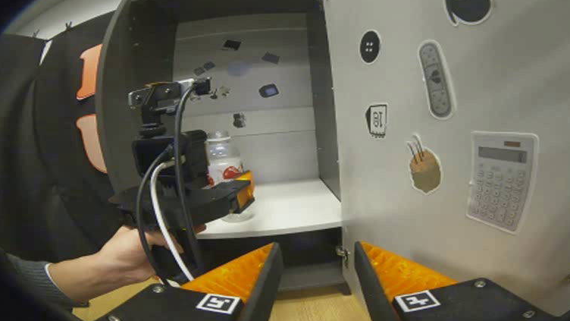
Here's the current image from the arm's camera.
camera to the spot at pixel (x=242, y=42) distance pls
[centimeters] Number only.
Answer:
54.5
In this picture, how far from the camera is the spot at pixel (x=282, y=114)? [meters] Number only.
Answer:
0.621
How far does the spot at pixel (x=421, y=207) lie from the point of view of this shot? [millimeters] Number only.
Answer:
160
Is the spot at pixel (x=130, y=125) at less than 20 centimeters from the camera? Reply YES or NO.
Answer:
NO
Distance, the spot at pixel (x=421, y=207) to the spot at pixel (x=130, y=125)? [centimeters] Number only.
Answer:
48.1
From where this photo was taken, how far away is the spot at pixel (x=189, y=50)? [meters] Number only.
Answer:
0.538
